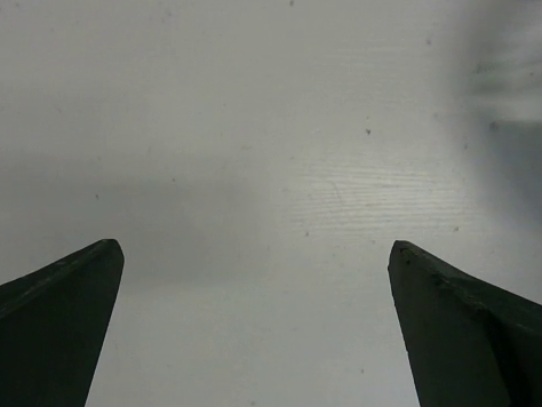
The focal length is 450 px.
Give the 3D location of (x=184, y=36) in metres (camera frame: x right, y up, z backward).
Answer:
(-0.062, 0.121, -0.320)

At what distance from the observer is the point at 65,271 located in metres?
0.112

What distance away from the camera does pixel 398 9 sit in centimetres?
32.8

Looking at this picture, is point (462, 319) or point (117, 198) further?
point (117, 198)

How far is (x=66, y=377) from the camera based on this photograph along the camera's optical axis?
0.366 ft

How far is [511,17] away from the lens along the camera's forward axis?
333 mm

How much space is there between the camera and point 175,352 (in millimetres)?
336

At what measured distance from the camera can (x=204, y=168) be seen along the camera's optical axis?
32.8cm

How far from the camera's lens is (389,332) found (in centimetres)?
34.4

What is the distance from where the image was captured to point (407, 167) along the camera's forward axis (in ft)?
1.104

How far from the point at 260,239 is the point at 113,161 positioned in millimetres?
121

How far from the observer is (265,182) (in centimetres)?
33.1

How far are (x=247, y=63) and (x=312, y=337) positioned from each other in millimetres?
211

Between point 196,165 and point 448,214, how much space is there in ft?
0.638

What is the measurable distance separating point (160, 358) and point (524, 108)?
33.5 centimetres

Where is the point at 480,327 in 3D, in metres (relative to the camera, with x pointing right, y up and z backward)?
(0.040, -0.024, -0.084)

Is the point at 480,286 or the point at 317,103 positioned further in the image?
the point at 317,103

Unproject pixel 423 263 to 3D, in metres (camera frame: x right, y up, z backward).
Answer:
(0.040, -0.016, -0.117)

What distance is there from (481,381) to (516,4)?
0.342m

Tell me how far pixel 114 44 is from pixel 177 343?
224 millimetres
